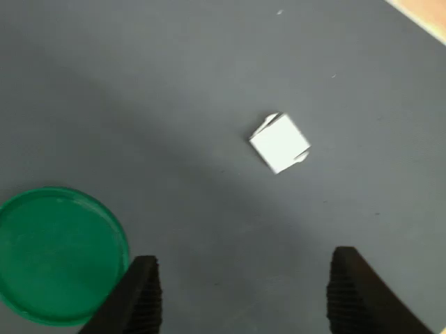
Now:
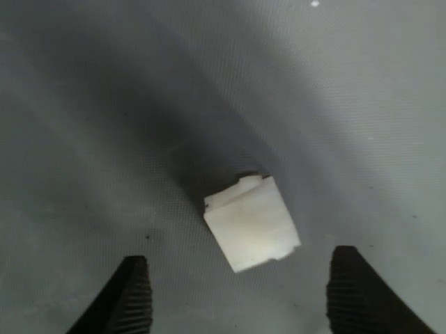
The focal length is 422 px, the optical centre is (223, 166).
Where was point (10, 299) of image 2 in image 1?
[140, 231]
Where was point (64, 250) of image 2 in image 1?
[167, 188]
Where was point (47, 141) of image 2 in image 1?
[148, 120]
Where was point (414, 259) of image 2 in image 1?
[387, 149]
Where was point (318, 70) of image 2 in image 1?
[283, 44]
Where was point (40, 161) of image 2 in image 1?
[146, 133]
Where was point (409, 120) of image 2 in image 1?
[346, 58]
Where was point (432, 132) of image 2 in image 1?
[363, 62]
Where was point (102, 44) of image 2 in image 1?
[168, 60]
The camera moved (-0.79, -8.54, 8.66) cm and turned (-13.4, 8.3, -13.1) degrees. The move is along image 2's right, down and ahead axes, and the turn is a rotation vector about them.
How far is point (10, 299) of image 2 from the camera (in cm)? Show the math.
In image 1: (140, 231)
Lens distortion: small
Corrected for the turn = (140, 231) rotated by (13.4, -8.3, 13.1) degrees = (73, 105)
Parallax in y = 105 - 299 = -194 px
Pixels from centre = 105 - 166 = -61 px
Depth = (focal length × move down - pixels from centre × move ahead) / parallax = (422 × (-8.54) - (-61) × 8.66) / (-194) = (-3603.88 - (-528.26)) / (-194) = -3075.62 / (-194) = 15.9 cm
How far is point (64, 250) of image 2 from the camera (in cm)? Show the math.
In image 1: (167, 188)
Lens distortion: small
Corrected for the turn = (167, 188) rotated by (13.4, -8.3, 13.1) degrees = (110, 67)
Parallax in y = 67 - 250 = -183 px
Pixels from centre = 67 - 166 = -99 px
Depth = (focal length × move down - pixels from centre × move ahead) / parallax = (422 × (-8.54) - (-99) × 8.66) / (-183) = (-3603.88 - (-857.34)) / (-183) = -2746.54 / (-183) = 15.0 cm
